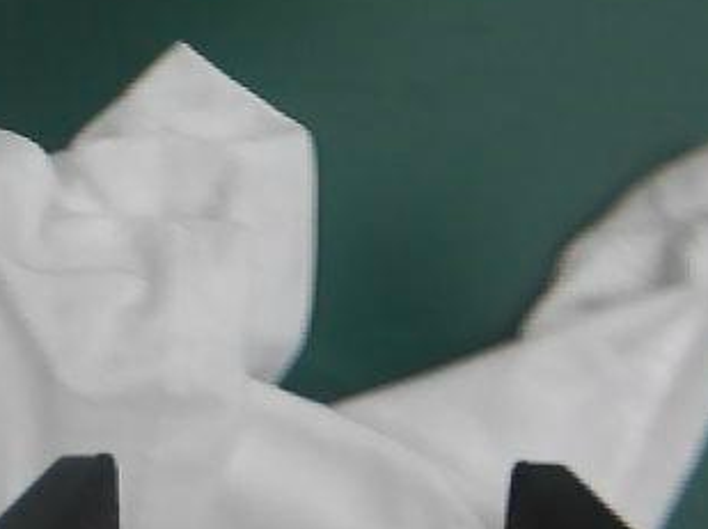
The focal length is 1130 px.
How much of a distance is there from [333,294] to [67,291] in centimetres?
7.1

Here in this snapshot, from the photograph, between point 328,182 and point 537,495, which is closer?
point 537,495

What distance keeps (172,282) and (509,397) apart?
8.9 centimetres

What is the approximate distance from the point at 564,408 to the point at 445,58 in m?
0.10

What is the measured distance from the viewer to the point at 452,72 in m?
0.30

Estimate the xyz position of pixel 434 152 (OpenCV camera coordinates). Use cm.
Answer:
(2.1, -2.9, 29.7)

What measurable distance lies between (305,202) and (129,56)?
2.42 inches

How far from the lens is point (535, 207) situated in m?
0.30

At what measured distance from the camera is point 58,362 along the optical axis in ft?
0.85

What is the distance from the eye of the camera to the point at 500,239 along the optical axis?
0.976ft

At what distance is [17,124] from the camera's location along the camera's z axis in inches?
11.74

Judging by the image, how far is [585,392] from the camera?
0.29 m

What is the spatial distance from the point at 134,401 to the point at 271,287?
0.158 feet

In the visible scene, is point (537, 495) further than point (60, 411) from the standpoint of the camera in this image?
No

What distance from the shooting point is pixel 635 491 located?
0.961 ft

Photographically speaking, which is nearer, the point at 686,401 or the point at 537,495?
the point at 537,495

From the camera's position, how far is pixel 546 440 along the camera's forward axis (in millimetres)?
290

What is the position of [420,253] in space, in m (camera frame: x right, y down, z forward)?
(0.017, -0.003, 0.298)

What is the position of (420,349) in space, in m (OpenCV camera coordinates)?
(0.017, 0.022, 0.299)

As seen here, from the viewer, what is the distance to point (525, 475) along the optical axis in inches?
4.54

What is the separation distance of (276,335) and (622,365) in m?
0.09
